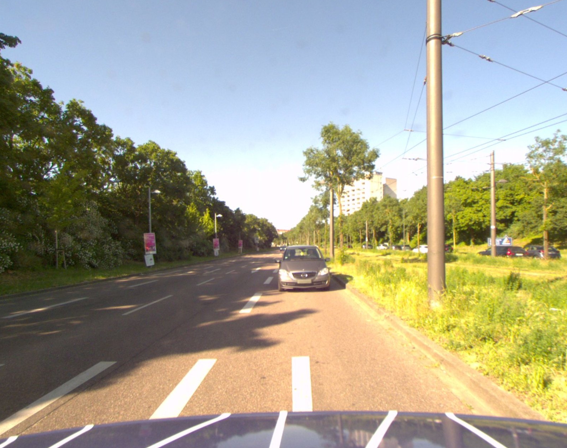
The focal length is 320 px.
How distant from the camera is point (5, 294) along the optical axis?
12.0 meters

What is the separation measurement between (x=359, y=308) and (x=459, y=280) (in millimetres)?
4131

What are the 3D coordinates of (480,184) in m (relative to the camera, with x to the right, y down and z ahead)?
(29.72, -5.76, 49.55)

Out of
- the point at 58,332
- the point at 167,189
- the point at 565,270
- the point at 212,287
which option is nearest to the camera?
the point at 58,332

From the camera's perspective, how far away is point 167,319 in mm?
7627

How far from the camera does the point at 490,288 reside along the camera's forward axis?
32.2 feet

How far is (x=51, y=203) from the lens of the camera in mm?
18910

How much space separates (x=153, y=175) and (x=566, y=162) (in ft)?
102

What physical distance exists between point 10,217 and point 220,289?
579 inches

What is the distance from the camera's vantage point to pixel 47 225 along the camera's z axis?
20.5 m

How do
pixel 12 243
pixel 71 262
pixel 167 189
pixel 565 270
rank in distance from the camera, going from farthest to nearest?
pixel 167 189 → pixel 71 262 → pixel 12 243 → pixel 565 270

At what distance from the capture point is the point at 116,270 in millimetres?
22278

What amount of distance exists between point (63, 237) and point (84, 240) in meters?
1.72

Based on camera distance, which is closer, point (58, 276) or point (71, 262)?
point (58, 276)

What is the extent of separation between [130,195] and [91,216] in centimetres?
923

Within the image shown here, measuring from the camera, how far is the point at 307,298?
1002cm

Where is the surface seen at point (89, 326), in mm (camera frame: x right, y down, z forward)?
(-4443, 2365, 7236)

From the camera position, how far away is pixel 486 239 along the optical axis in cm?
5031

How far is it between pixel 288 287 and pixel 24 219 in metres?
18.3

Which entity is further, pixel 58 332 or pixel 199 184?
pixel 199 184

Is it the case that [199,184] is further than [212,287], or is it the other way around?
[199,184]

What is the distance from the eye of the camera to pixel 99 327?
7.02 metres

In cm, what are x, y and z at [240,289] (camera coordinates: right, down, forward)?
(-169, 261, 1260)
